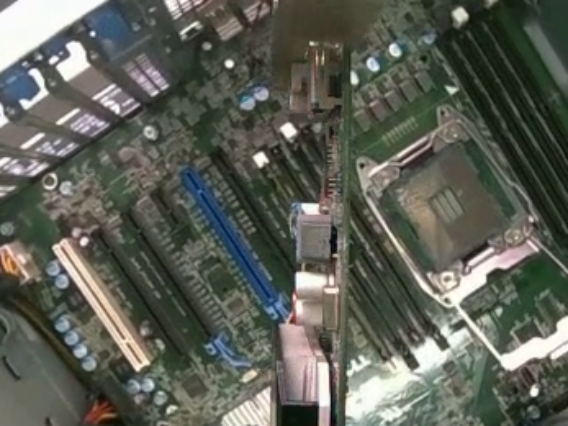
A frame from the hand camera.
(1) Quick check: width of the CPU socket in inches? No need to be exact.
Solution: About 3 in, judging by the image.
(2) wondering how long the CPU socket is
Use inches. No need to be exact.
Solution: Around 6 in, longest side.
